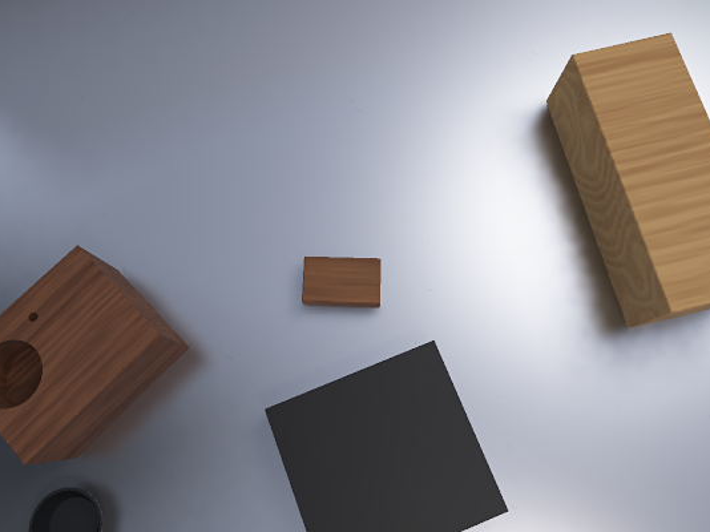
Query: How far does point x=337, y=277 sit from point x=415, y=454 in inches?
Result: around 6 inches
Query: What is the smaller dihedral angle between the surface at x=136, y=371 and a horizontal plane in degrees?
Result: around 90 deg
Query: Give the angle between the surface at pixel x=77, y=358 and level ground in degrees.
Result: around 0 deg
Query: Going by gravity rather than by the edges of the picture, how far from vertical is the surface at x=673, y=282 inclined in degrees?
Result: around 90 deg
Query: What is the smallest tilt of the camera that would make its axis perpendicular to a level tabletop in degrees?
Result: around 13 deg
